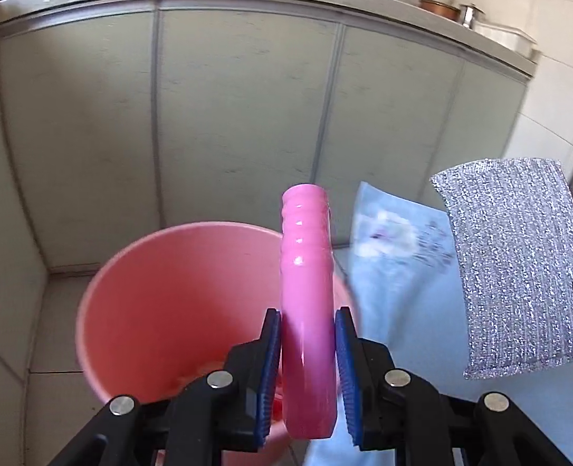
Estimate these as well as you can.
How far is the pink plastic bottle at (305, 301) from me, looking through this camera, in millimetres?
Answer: 124 mm
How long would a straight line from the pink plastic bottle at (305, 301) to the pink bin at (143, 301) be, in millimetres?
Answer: 243 mm
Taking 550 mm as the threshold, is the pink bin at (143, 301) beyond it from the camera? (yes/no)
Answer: no
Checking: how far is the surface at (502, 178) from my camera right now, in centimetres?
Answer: 15.6 cm
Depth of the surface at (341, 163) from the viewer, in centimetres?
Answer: 85.8 cm
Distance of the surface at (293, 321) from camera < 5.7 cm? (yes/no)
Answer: no
